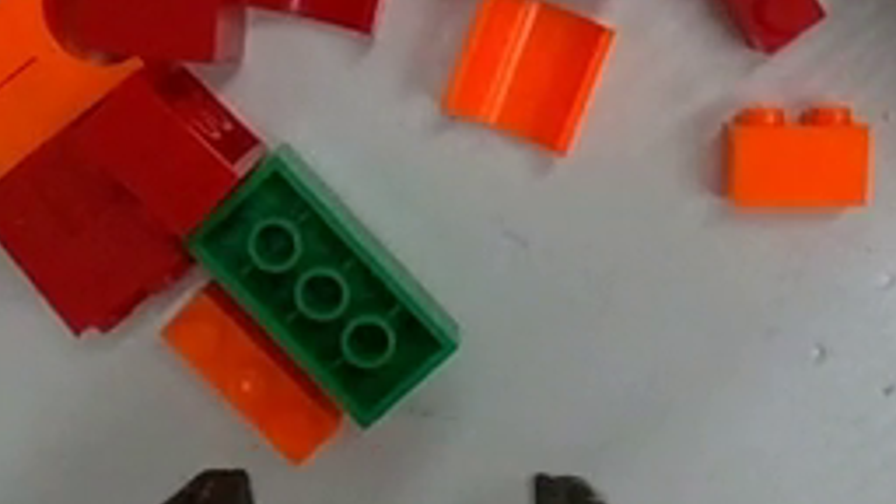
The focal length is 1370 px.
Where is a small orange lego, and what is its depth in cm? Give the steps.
Location: (803, 159)
Edges: (729, 157), (869, 157)
Apparent size = 869 − 729 = 140 px
Actual size ≈ 1.6 cm
Depth = focal length × actual size / apparent size = 1370 × 1.6 / 140 = 15.7 cm
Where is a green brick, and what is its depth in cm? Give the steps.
Location: (281, 246)
Edges: (232, 194), (418, 379)
Apparent size = √((418 − 232)² + (379 − 194)²) = 262 px
Actual size ≈ 3.1 cm
Depth = focal length × actual size / apparent size = 1370 × 3.1 / 262 = 16.2 cm
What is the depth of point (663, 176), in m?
0.167
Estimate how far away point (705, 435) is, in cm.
17.6
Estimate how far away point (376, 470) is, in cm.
17.9
